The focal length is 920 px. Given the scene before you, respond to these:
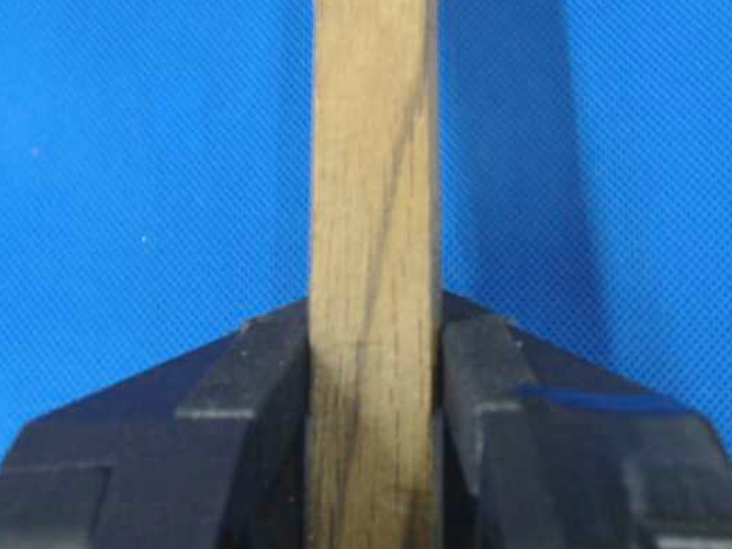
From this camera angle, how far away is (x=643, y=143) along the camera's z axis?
141 millimetres

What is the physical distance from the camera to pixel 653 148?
0.140 metres

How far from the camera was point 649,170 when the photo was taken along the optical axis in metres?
0.140

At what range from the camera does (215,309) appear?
146 mm

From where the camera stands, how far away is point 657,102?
0.141 metres
